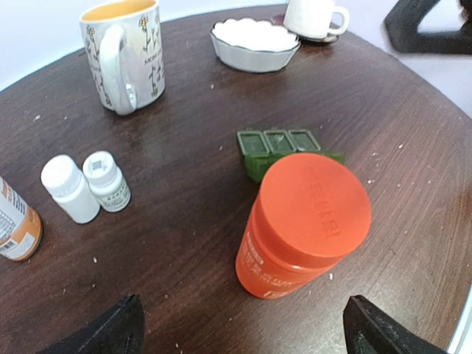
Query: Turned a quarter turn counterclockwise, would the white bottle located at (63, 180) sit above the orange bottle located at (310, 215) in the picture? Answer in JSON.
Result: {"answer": "no"}
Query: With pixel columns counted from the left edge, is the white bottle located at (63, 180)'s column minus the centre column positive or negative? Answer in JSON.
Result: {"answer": "negative"}
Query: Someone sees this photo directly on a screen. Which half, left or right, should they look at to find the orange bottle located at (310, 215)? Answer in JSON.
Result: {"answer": "right"}
